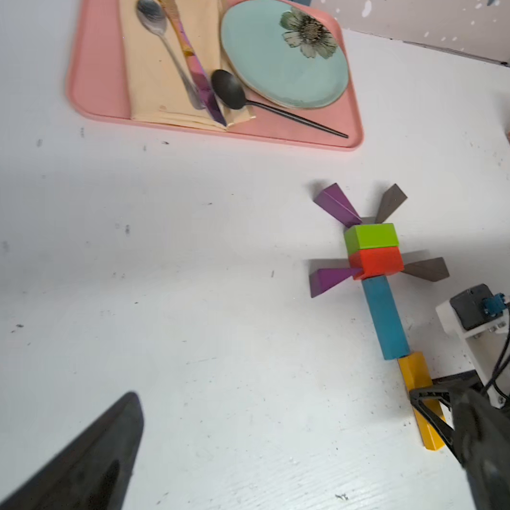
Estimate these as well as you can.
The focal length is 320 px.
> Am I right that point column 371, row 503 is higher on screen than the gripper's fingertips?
no
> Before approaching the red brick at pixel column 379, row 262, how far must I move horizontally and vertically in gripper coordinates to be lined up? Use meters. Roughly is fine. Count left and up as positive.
-0.10, -0.13
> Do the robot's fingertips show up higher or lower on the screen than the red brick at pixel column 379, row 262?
lower
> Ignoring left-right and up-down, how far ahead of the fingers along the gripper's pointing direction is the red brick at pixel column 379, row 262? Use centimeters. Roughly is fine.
27
